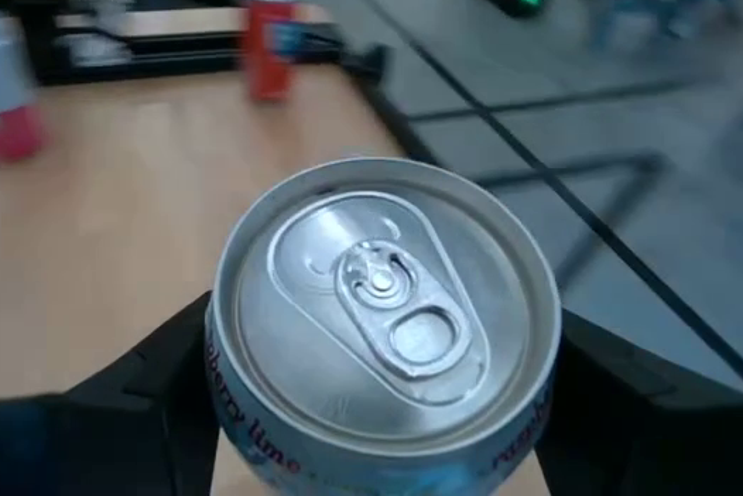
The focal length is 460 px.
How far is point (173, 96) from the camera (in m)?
0.54
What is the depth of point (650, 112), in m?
2.23
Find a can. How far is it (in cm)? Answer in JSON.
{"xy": [382, 321], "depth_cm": 7.2}
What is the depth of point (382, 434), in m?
0.07
